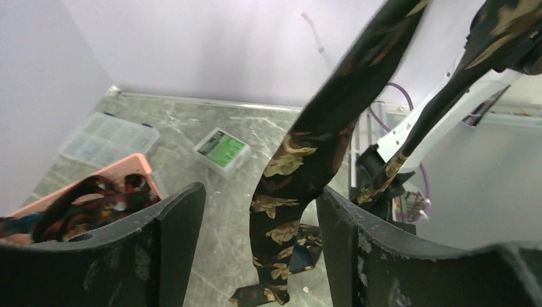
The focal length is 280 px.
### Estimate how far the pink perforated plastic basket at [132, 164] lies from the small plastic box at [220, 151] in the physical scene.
185 mm

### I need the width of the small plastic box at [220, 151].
111 mm

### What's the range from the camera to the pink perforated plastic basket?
575 mm

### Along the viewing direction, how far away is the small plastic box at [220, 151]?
615 mm

